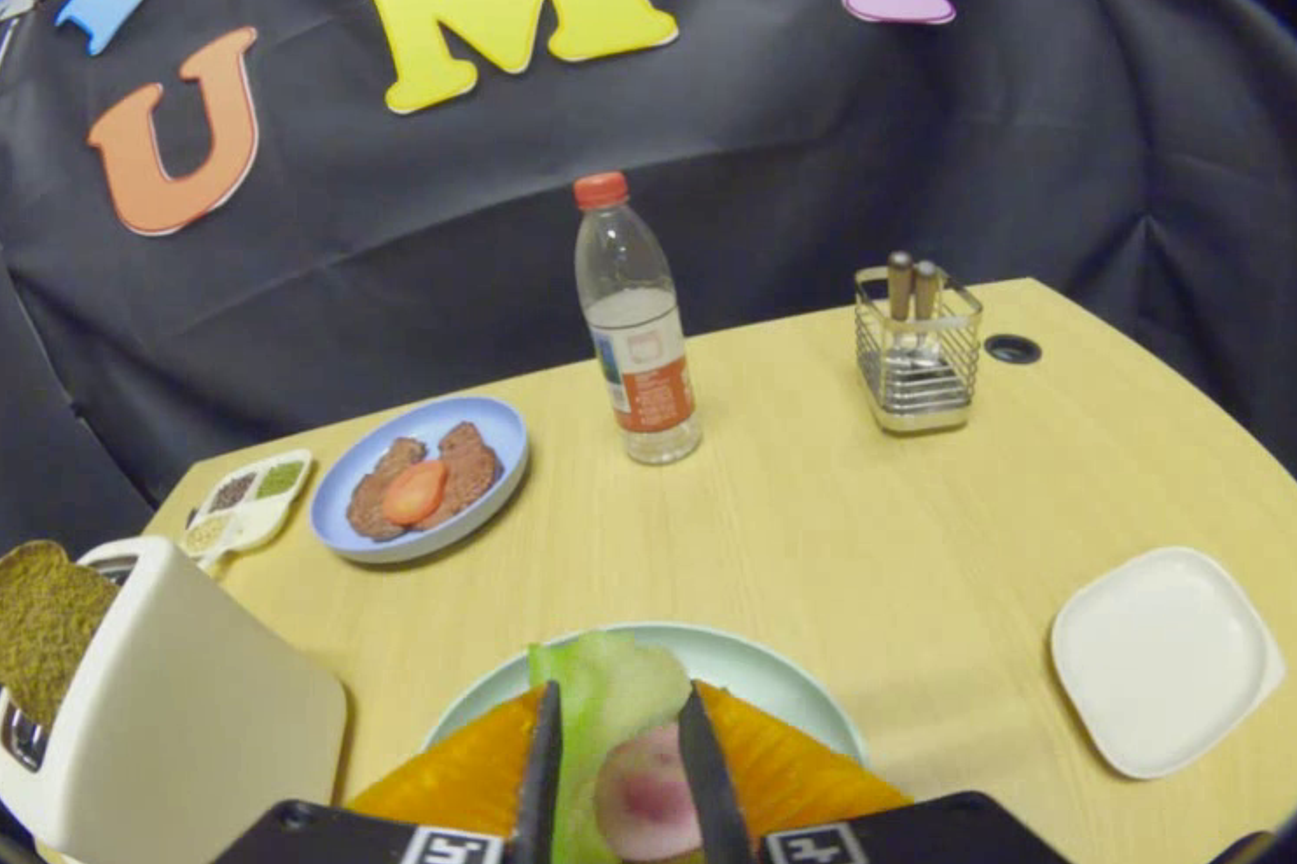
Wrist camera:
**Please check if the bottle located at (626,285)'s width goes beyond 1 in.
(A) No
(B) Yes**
B

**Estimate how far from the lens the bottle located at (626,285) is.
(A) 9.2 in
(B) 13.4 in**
B

